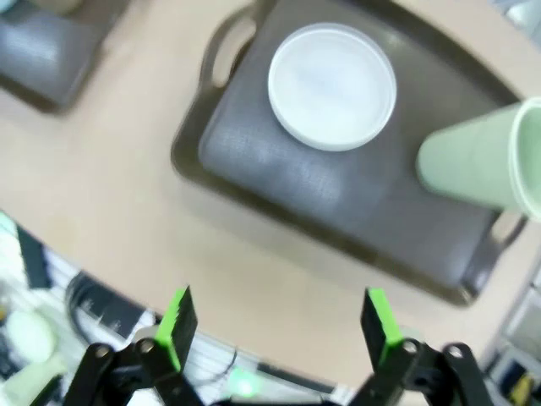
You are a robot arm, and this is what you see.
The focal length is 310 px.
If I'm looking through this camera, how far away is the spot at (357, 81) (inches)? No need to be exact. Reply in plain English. In camera coordinates, the spot at (357, 81) has a depth of 11 in.
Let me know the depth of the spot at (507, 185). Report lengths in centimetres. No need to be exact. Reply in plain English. The spot at (507, 185) has a depth from the camera of 16 cm.
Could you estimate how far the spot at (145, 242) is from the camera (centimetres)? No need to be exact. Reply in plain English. From the viewpoint of this photo, the spot at (145, 242) is 31 cm away.
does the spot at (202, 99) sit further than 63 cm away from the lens Nope
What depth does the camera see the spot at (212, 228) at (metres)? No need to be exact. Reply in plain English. The spot at (212, 228) appears at a camera distance of 0.31 m.
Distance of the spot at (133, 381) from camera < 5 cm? Nope
